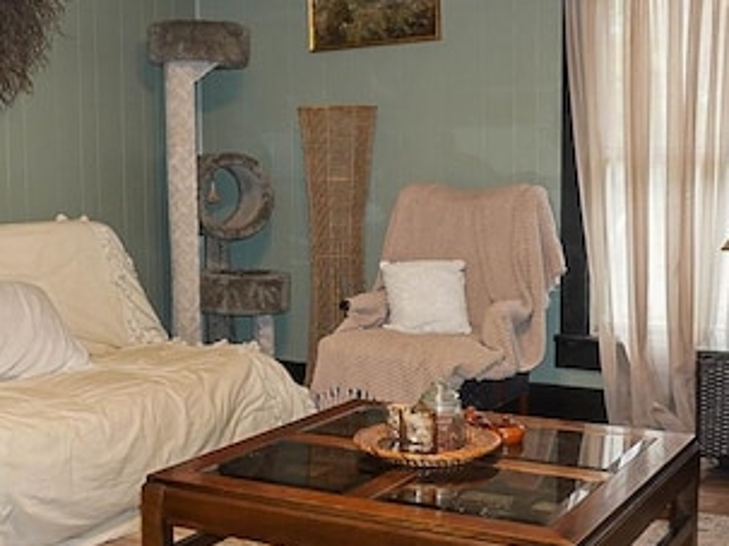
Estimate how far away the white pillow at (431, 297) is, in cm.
435.2
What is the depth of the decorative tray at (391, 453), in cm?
248.0
